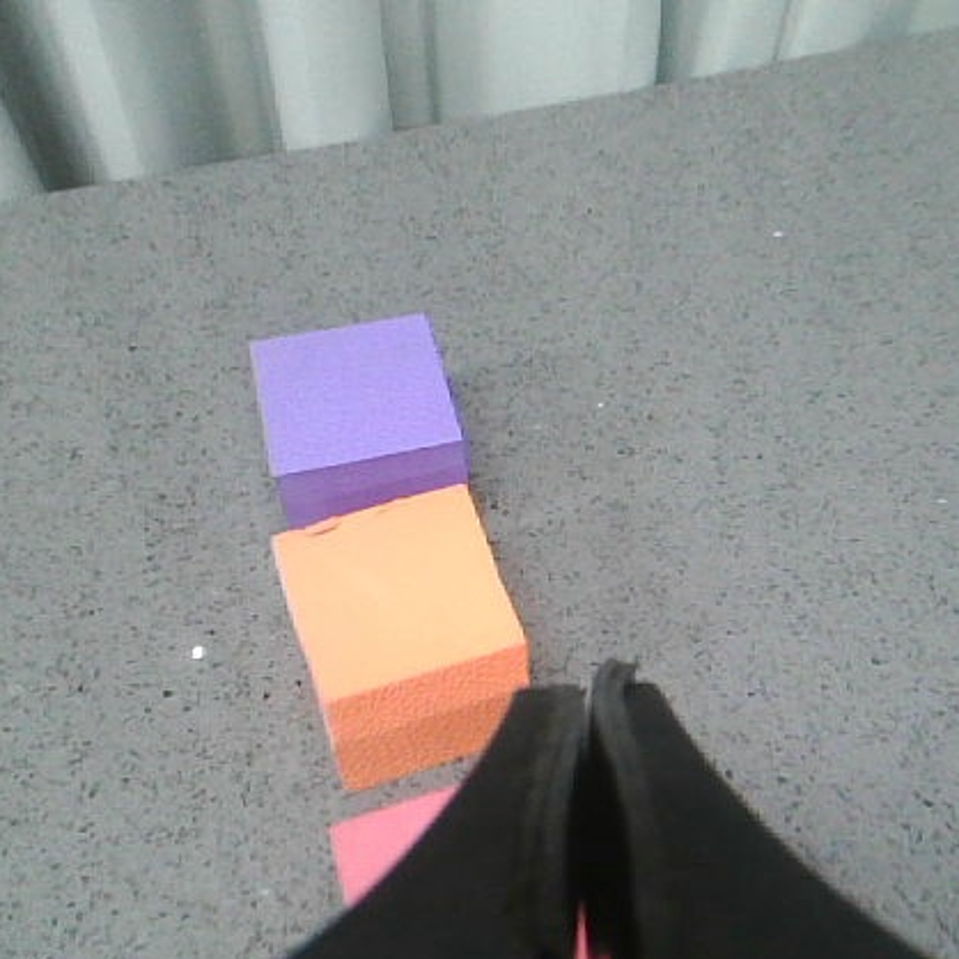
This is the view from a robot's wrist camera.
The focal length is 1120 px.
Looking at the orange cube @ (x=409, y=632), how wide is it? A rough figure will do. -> 6 cm wide.
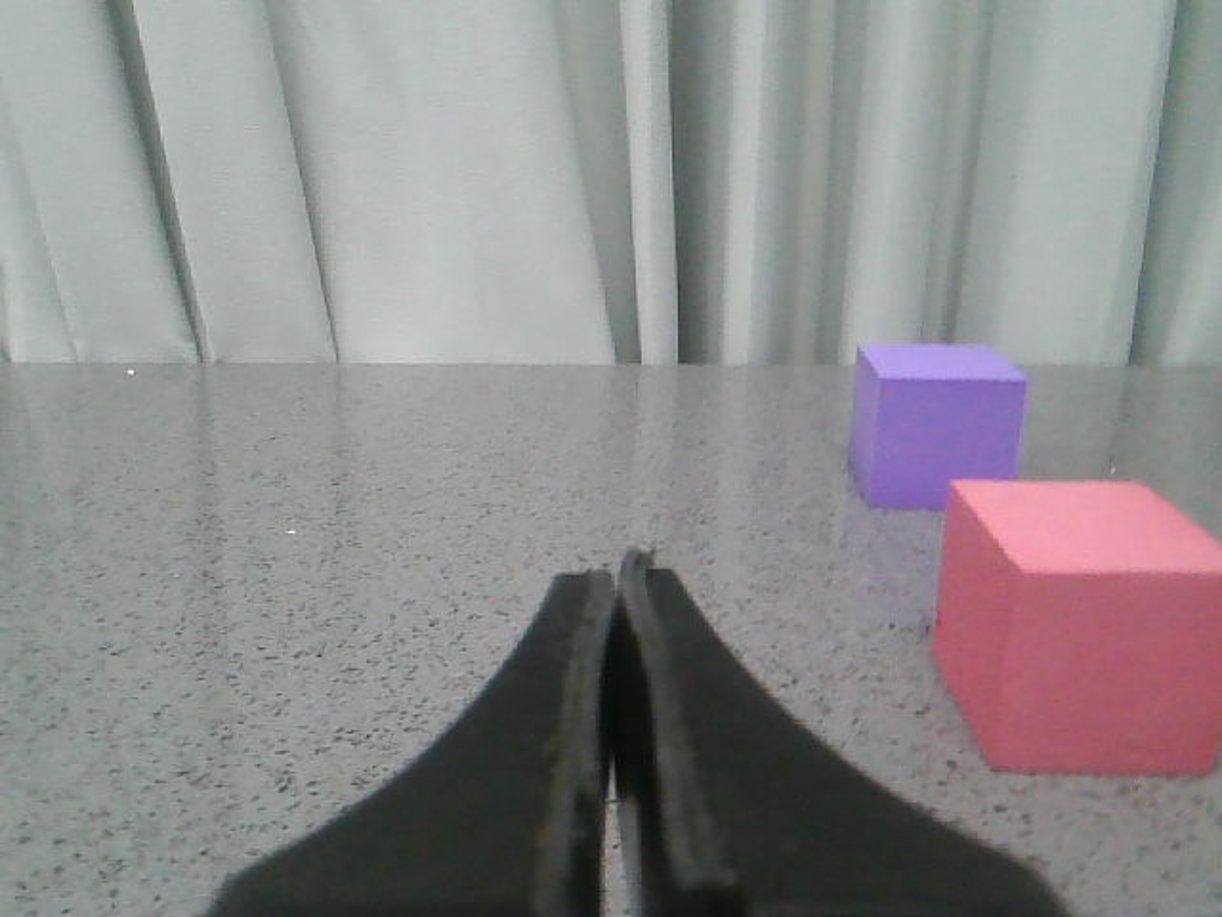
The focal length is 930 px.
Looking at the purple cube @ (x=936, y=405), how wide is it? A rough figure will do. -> 7 cm wide.
